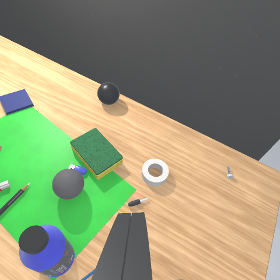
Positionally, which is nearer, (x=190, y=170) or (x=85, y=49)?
(x=190, y=170)

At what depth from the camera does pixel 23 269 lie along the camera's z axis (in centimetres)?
36.0

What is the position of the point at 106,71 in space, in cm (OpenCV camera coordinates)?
(-13.7, -28.2, 91.7)

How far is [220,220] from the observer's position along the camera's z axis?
430 mm

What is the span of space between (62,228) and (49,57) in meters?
0.903

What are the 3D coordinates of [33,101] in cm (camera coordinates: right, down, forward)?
(-27.1, -9.9, 57.7)

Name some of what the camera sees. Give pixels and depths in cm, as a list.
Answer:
- plug (136, 202): 42.9 cm
- bottle (45, 250): 27.5 cm
- ball (68, 183): 39.3 cm
- sponge (97, 153): 46.8 cm

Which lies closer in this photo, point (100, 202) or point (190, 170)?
point (100, 202)

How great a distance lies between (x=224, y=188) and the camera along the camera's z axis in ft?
1.545

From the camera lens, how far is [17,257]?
1.211 ft

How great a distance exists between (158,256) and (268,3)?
578 mm

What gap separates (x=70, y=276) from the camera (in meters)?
0.358

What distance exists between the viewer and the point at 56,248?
0.947 feet

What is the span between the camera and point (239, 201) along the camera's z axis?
456mm

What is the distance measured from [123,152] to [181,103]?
1.323ft

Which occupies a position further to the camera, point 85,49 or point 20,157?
point 85,49

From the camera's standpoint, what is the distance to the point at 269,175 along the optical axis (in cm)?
50.0

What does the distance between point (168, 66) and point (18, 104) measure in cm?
46.1
